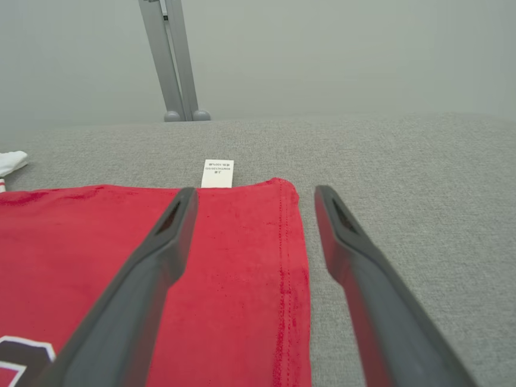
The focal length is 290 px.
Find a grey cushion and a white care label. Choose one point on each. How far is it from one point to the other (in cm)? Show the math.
Grey cushion: at (491, 216), depth ~ 22.9 cm
White care label: at (218, 167), depth ~ 26.2 cm
Difference in the image plane ~ 22.3 cm
Depth difference = 26.2 - 22.9 = 3.3 cm
Total distance = sqrt(difference in the image plane**2 + depth difference**2) = sqrt(22.3**2 + 3.3**2) = 22.5 cm
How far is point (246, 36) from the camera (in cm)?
58.1
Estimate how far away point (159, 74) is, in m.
0.636
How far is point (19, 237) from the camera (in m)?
0.227
